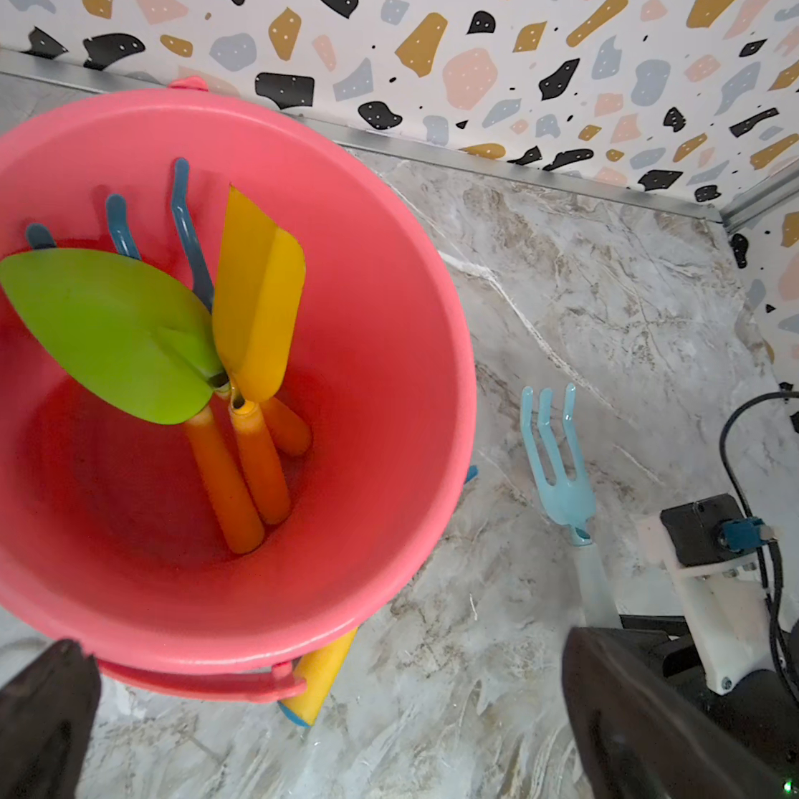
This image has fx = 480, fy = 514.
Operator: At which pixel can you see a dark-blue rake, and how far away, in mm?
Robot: (187, 228), 238 mm
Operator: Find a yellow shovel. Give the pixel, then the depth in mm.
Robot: (258, 297), 207 mm
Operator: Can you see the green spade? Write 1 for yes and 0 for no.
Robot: 1
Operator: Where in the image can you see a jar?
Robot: not in this picture
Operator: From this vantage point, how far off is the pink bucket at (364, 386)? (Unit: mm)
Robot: around 280 mm
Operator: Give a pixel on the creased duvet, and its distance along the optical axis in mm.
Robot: not in view
